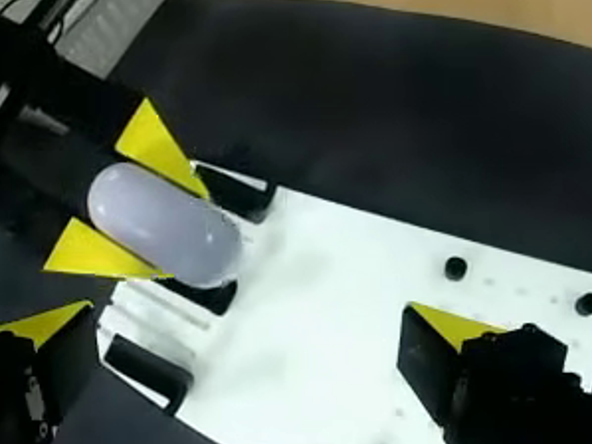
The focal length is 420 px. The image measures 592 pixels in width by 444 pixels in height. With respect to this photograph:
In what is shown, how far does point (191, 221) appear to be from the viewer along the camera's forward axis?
11.8cm

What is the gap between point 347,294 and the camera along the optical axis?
231 mm

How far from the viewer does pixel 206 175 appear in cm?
25.6

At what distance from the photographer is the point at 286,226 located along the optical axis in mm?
257

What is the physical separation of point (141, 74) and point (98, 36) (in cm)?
6.3

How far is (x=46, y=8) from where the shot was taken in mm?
130

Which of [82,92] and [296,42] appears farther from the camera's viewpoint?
[296,42]

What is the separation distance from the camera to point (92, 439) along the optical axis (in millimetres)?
239

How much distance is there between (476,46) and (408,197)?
0.135 m

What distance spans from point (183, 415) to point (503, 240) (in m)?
0.212

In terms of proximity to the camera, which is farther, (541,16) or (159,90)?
(541,16)

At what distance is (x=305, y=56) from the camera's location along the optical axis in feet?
1.037

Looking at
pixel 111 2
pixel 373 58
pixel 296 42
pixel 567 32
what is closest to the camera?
pixel 373 58

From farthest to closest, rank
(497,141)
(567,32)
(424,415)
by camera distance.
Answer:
1. (567,32)
2. (497,141)
3. (424,415)

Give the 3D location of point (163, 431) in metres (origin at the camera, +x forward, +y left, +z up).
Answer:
(0.232, 0.079, -0.134)

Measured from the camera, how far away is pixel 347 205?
25.9 centimetres

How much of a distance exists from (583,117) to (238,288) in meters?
0.253

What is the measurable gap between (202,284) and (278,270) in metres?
0.123

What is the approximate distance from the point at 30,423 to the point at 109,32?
1.325ft

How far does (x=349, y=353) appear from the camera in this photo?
0.714ft

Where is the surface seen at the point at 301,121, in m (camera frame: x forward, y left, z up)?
(0.292, -0.005, 0.071)

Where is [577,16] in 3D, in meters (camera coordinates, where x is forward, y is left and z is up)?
(1.076, -0.993, 0.653)

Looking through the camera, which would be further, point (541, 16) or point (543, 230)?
point (541, 16)
